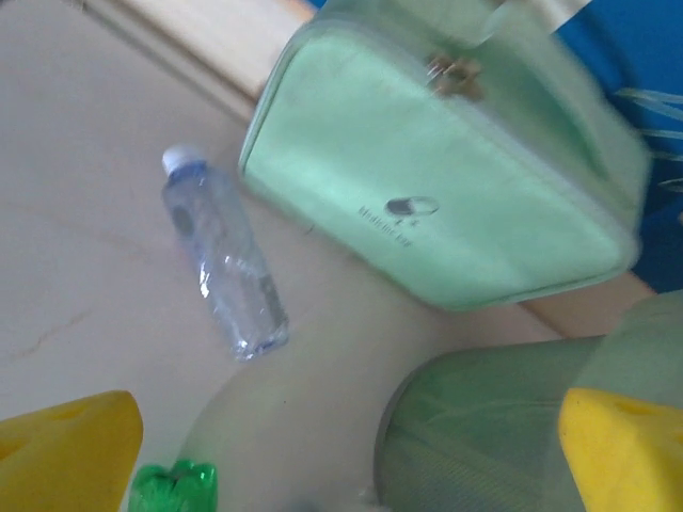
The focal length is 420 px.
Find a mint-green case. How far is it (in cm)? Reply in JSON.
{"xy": [426, 203], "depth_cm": 28.6}
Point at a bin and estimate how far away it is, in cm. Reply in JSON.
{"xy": [480, 437], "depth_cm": 26.3}
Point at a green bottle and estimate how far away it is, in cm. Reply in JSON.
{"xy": [171, 486], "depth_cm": 27.9}
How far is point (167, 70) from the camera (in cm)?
39.4
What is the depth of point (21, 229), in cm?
32.0
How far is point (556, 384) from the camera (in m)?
0.245
